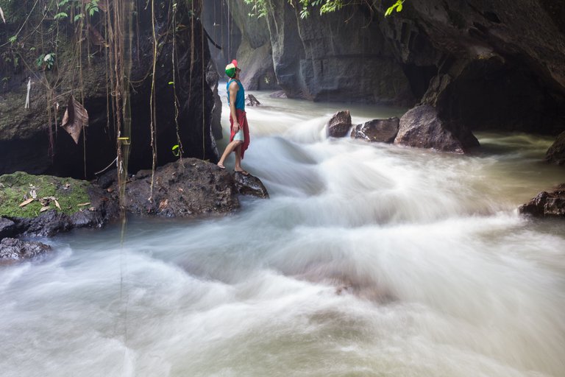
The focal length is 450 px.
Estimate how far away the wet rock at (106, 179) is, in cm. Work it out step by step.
Edges: (96, 184), (117, 171)
True span: about 30.6 cm
Span in the image = sqrt((117 - 96)^2 + (184 - 171)^2) = 25 px
Depth = focal length * true span / span in the image = 450 * 30.6 / 25 = 550.8 cm
